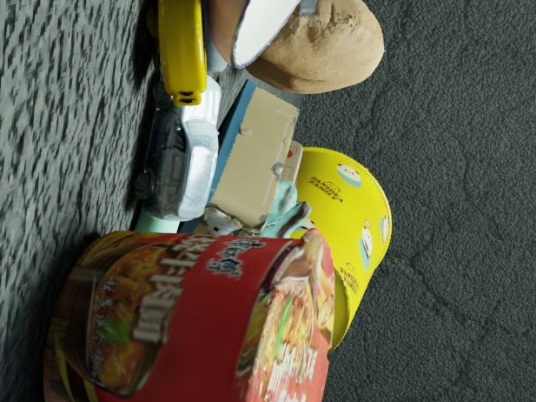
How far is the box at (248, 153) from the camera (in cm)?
67.4
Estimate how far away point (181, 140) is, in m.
0.451
